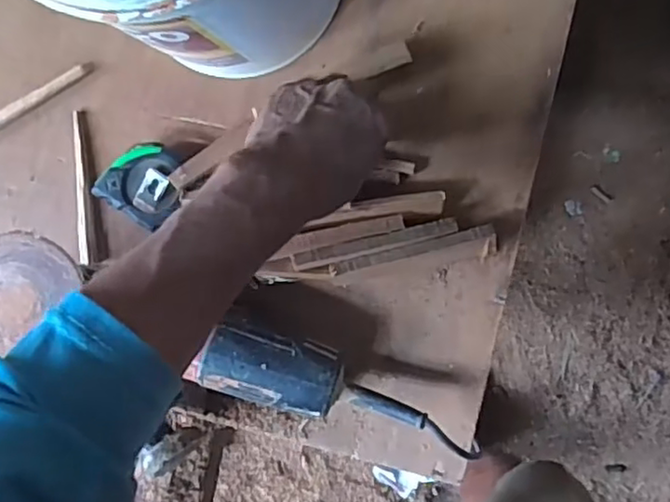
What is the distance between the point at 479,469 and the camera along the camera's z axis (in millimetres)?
879

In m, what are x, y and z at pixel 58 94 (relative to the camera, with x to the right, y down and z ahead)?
(-0.232, -0.132, 0.545)

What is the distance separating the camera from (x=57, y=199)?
0.56 meters

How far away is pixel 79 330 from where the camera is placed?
29.1 cm

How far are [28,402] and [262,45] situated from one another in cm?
33.0

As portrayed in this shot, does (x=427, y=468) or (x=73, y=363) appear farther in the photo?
(x=427, y=468)

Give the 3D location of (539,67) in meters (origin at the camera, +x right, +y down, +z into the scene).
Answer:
(0.158, -0.142, 0.480)

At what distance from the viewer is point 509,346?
1.20 meters

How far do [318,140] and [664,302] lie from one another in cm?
97.9

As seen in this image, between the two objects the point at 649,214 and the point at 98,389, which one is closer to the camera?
the point at 98,389

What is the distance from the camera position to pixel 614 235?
3.769ft

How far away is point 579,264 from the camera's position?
116.7cm

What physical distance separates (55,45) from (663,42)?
3.315ft

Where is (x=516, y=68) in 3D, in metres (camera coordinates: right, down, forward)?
(0.140, -0.141, 0.480)

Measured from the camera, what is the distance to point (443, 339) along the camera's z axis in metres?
0.51

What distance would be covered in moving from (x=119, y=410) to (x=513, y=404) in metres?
1.04

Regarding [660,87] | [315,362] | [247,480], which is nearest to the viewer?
[315,362]

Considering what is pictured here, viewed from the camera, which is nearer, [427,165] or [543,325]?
[427,165]

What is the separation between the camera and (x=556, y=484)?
27.74 inches

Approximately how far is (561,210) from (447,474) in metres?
0.79

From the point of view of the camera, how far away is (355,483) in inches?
48.40

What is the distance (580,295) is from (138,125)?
0.90 m

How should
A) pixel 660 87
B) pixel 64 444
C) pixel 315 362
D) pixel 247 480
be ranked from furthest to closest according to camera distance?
pixel 247 480, pixel 660 87, pixel 315 362, pixel 64 444
